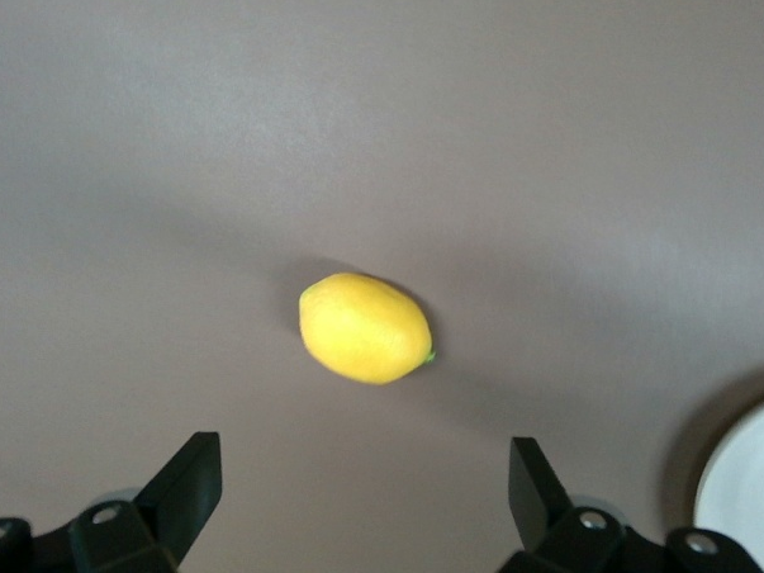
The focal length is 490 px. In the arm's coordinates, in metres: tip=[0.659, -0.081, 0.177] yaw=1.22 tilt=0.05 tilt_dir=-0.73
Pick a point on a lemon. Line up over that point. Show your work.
Lemon: pixel (362, 328)
Going straight down, the gripper lands at: (383, 349)
Error right in the image ~ -0.012 m
Error up in the image ~ 0.013 m
Image right, in the arm's axes = (cos(yaw), sin(yaw)) = (cos(1.22), sin(1.22)) = (0.344, 0.939)
Image up, in the arm's axes = (-sin(yaw), cos(yaw)) = (-0.939, 0.344)
Move = error right * image right + error up * image up = -0.012 * (0.344, 0.939) + 0.013 * (-0.939, 0.344) = (-0.016, -0.007) m
Target = tip + move = (0.659, -0.081) + (-0.016, -0.007) = (0.643, -0.088) m
Distance to move = sqrt((-0.016)**2 + (-0.007)**2) = 0.017 m
Lined up before the move (within 0.02 m)? 0.017 < 0.02, so yes
